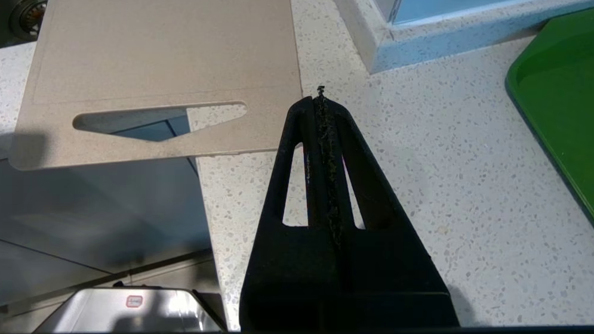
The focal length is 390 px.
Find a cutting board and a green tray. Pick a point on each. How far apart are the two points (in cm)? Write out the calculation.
Cutting board: at (166, 33), depth ≈ 37.0 cm
Green tray: at (582, 81), depth ≈ 34.7 cm
Offset across the image ≈ 38.6 cm
Depth offset = 37.0 − 34.7 = 2.3 cm
Total distance = √(offset across the image² + depth offset²) = √(38.6² + 2.3²) = 38.7 cm
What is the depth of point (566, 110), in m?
0.34
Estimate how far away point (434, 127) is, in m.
0.33
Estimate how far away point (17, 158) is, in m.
0.32
